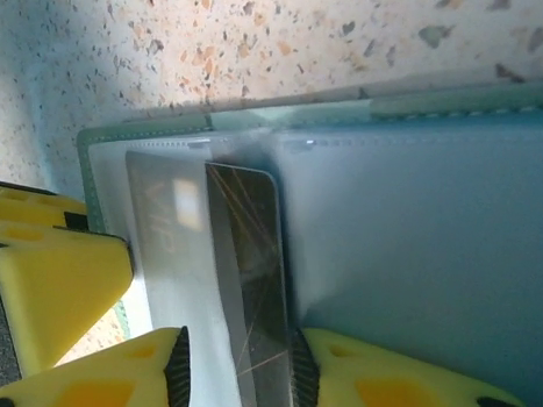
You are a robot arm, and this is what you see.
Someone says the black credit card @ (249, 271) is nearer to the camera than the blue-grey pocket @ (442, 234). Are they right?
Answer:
No.
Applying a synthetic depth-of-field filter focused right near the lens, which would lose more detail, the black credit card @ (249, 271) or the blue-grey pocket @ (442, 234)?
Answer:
The black credit card.
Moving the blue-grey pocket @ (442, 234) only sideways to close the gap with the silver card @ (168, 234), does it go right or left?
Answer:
Left.
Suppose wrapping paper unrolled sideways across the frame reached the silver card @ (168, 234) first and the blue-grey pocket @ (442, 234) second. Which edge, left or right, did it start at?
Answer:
Left.
